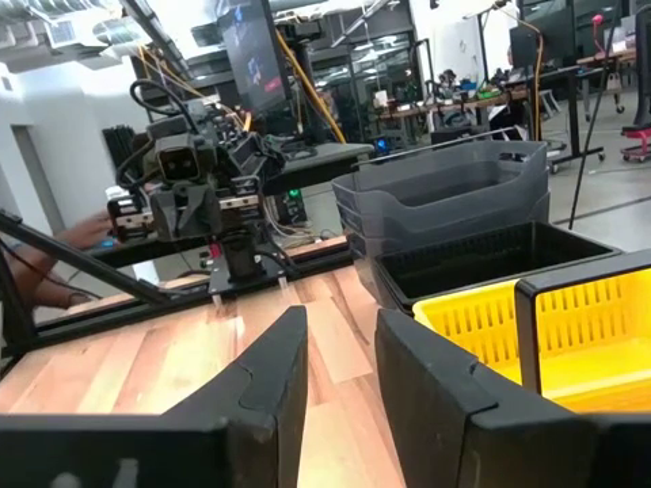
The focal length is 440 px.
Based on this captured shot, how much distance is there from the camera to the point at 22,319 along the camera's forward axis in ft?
2.08

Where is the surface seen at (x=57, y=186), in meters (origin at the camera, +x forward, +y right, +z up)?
(4.695, -2.959, 0.637)

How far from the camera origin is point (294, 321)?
93mm

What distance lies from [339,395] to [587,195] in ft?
11.09

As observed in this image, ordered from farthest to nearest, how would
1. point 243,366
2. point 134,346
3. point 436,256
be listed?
point 134,346
point 436,256
point 243,366

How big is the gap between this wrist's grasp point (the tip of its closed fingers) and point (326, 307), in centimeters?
48.3

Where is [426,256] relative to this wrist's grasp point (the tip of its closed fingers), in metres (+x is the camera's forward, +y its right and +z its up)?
(0.299, 0.087, 0.007)

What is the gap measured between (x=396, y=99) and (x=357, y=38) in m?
0.81

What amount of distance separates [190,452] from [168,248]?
1.02m

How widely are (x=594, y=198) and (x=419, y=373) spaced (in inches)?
140.05

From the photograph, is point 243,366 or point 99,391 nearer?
point 243,366

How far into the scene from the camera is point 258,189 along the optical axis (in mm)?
538

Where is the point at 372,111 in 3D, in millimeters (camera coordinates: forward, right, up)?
(5075, 529, 1517)

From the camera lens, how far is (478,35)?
478.4cm

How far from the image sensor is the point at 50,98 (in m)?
4.58

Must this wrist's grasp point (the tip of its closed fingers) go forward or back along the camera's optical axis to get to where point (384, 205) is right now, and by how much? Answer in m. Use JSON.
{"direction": "forward", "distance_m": 0.289}

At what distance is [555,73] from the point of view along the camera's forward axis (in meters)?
3.58

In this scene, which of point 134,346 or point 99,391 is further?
point 134,346

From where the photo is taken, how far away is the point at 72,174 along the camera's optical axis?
4.72m

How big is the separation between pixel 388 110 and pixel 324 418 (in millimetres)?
4968

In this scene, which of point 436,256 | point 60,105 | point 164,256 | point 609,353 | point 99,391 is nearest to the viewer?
point 609,353

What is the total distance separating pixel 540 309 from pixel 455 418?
26.2 cm

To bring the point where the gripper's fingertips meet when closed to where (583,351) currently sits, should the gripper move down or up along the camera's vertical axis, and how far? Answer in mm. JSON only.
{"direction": "down", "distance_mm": 54}

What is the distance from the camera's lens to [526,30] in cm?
378.9

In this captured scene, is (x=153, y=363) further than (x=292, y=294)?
No

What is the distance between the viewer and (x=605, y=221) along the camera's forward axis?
8.906 ft

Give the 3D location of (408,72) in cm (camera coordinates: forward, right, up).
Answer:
(507.5, 94.7, 196.5)
